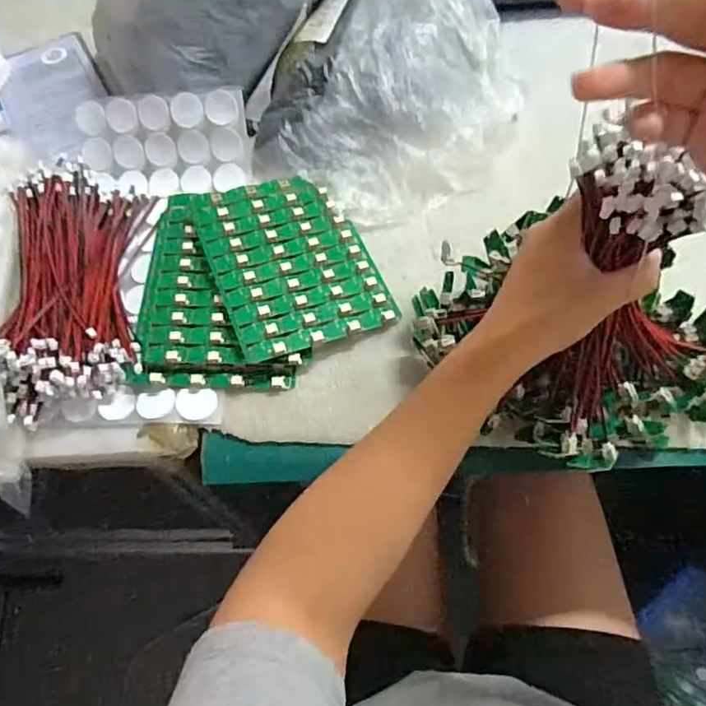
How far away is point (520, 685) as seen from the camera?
429 millimetres

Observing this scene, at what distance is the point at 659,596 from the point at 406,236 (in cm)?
79.2

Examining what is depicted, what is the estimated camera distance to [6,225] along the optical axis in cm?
45.8

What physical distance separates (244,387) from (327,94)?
0.272 metres

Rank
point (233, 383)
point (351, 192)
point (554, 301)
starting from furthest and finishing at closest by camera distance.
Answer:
point (351, 192)
point (233, 383)
point (554, 301)

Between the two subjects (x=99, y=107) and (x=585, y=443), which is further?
(x=99, y=107)

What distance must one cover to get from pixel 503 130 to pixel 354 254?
19.5 centimetres

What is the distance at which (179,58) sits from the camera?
19.09 inches

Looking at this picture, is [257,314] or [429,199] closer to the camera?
[257,314]

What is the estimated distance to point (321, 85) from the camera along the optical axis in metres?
0.503

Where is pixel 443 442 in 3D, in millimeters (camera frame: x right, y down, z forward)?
(55, 55, 352)

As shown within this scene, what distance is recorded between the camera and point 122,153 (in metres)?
0.519

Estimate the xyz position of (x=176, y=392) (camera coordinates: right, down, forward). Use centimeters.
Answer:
(-13.4, 3.0, 42.5)

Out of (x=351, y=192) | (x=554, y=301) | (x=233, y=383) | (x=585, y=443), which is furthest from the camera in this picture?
(x=351, y=192)

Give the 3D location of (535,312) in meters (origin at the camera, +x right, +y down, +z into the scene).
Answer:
(0.105, -0.024, 0.330)

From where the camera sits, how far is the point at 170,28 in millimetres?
477

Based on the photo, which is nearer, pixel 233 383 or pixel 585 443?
pixel 585 443

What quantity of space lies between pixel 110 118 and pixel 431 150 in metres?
0.290

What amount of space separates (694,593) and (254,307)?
34.26 inches

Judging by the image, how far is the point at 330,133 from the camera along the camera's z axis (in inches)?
19.71

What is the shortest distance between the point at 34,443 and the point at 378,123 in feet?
1.250

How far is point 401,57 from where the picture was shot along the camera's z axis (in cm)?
49.2

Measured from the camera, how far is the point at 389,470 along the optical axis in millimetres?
348
